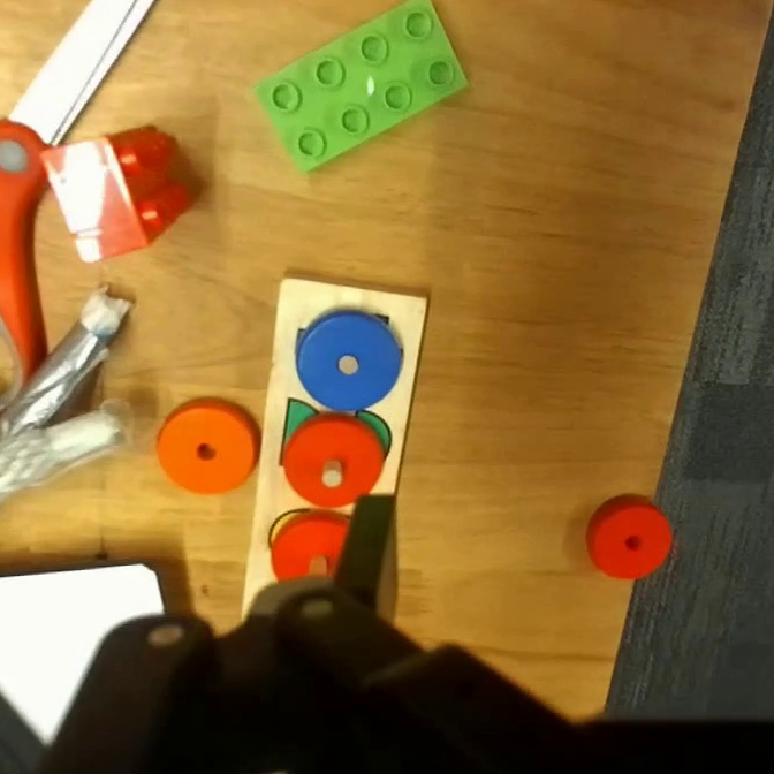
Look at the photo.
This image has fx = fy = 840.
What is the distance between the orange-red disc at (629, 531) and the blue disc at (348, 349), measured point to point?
14.7 cm
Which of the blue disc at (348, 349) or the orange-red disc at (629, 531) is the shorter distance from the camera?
The blue disc
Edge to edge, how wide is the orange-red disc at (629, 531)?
3.5 cm
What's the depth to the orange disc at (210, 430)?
32.1 cm
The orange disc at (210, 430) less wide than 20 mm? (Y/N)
N
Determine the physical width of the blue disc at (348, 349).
3.8 cm
